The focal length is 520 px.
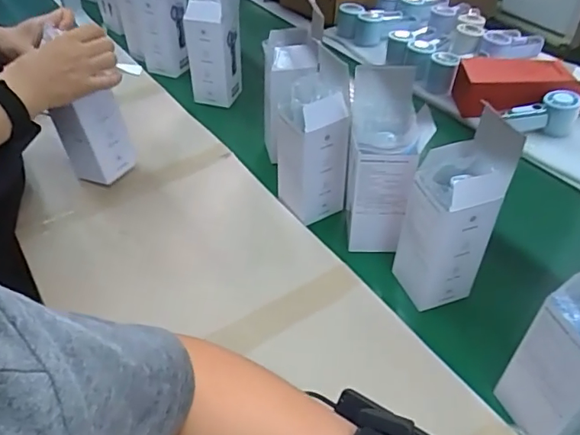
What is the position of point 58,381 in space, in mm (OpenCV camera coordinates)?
(-92, 65, 206)

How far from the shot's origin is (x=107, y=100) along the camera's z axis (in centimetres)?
76.6

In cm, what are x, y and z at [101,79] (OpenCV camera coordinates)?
(-23.2, -16.9, 63.4)

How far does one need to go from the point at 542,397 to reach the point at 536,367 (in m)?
0.03

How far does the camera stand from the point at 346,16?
1.22 metres

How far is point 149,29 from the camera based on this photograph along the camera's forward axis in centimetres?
107.7

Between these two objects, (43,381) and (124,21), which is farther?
(124,21)

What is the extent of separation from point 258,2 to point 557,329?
1285mm

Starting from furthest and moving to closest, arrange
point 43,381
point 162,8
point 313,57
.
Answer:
point 162,8 > point 313,57 > point 43,381

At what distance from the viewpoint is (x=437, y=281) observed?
0.62 metres

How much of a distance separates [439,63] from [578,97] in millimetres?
258

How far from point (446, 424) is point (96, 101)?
0.61 metres

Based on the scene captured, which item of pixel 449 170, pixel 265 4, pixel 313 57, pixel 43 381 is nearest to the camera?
pixel 43 381

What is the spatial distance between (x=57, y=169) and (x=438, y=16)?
0.96m

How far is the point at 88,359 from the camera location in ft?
0.74

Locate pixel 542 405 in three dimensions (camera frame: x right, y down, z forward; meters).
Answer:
(0.236, 0.176, 0.483)

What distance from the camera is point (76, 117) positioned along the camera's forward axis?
702mm

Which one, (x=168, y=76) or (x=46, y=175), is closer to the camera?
(x=46, y=175)

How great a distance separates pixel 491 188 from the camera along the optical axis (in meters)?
0.52

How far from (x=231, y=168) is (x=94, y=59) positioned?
0.831 ft

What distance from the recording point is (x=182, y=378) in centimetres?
28.6

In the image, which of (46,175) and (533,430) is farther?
(46,175)

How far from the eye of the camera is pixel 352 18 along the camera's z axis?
121.7cm
